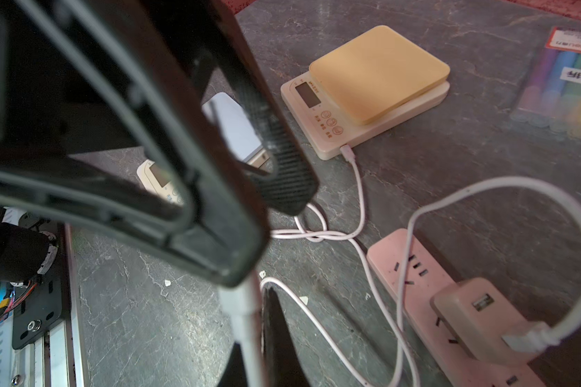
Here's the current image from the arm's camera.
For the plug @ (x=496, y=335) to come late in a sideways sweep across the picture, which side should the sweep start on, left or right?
Left
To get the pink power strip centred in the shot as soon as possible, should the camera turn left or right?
Right
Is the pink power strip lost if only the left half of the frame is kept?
Yes
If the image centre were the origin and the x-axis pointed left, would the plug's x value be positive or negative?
Negative
